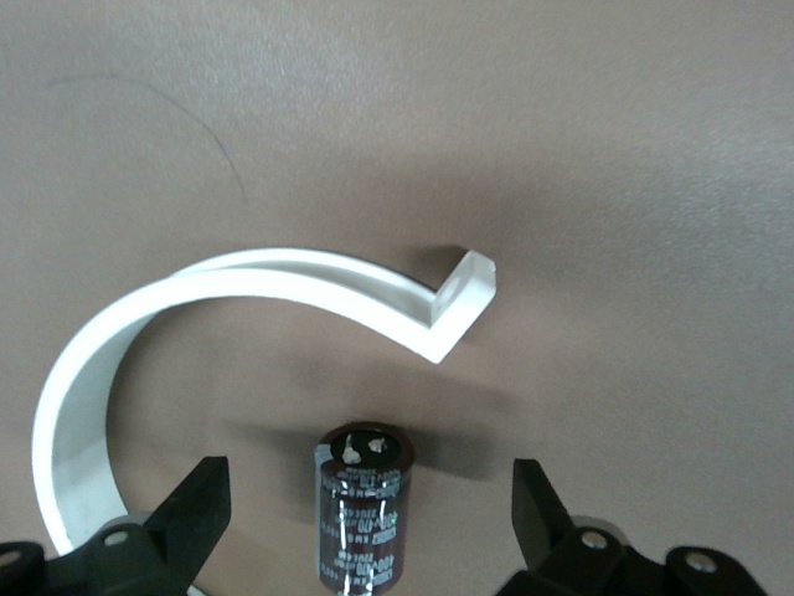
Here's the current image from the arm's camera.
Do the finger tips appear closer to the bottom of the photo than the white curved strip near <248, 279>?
yes

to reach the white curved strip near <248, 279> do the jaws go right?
no

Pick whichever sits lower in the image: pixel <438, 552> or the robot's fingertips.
pixel <438, 552>

